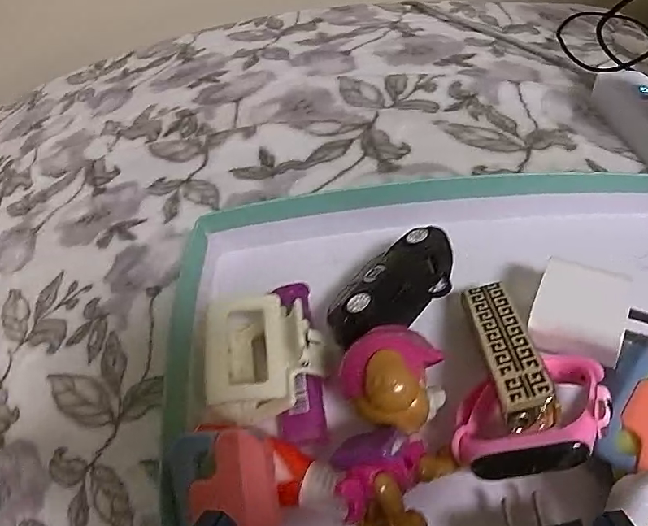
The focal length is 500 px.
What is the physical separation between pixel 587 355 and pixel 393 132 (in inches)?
7.87

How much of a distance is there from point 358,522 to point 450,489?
0.045 metres

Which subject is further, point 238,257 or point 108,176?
point 108,176

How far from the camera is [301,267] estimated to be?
263 millimetres

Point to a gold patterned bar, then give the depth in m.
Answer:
(511, 353), 0.175 m

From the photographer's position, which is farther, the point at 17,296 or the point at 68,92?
the point at 68,92

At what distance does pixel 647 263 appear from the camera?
0.764 feet

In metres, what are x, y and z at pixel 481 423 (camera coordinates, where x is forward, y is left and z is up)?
(0.180, -0.061, -0.062)

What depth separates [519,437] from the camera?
0.517 ft

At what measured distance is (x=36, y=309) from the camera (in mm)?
293

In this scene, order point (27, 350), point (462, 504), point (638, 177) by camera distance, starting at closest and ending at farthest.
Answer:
point (462, 504) < point (638, 177) < point (27, 350)

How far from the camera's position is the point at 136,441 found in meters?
0.221

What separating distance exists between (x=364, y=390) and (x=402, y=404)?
15mm

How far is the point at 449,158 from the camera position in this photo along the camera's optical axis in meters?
0.306

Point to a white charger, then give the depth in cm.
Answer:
(584,304), 18.9 cm

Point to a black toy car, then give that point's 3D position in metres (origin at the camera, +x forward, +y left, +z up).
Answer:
[393,284], at (0.213, -0.030, -0.009)

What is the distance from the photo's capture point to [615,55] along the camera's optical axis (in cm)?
38.6

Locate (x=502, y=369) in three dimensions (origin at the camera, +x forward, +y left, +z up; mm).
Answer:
(169, -64, -37)

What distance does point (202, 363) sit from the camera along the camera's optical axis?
0.223 meters

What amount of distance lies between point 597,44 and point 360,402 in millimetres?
428
